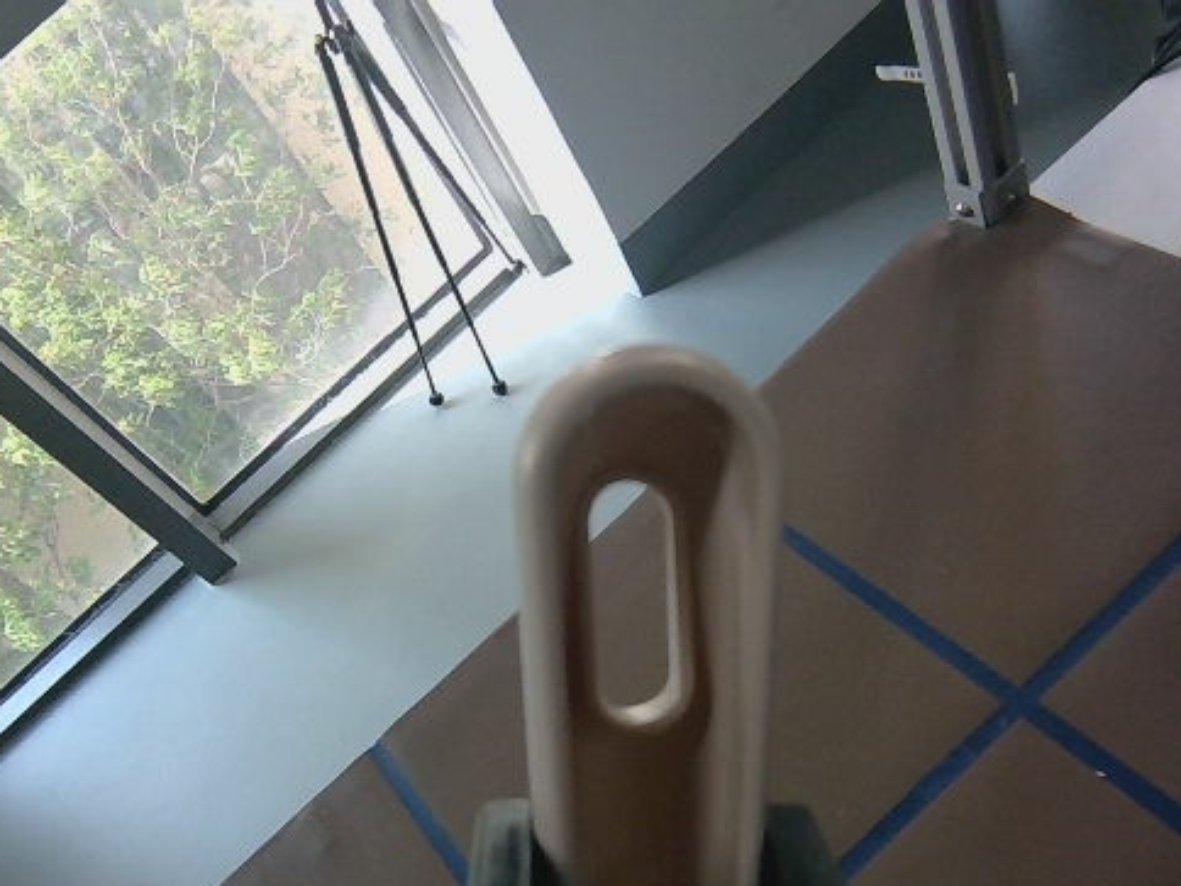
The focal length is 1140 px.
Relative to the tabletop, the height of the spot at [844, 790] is 0.0cm.
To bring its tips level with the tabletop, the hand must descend 32.9cm.
